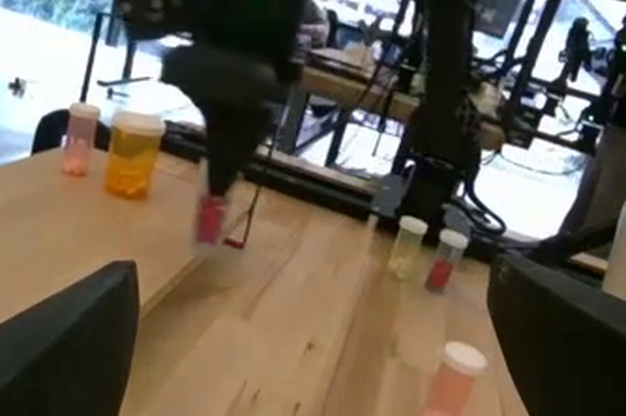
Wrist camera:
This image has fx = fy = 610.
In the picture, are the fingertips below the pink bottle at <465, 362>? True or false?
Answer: False.
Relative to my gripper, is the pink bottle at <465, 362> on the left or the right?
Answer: The pink bottle at <465, 362>? right.
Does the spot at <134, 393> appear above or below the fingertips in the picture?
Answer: The spot at <134, 393> appears below the fingertips in the picture.
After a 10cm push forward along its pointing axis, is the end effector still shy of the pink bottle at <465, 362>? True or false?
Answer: True
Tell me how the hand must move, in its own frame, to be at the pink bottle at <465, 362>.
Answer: Move the gripper 12.1cm right, 18.4cm down and 22.5cm forward.
